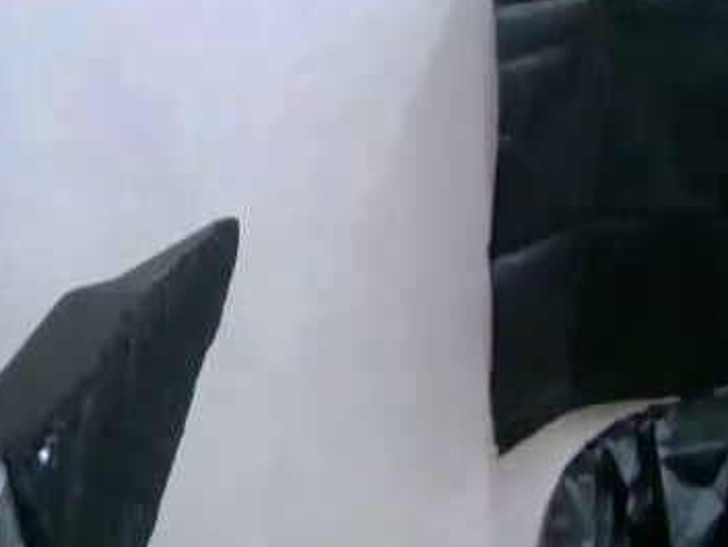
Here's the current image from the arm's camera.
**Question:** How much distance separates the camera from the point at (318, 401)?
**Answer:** 21in

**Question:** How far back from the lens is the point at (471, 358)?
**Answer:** 21in

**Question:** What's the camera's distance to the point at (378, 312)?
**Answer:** 20in

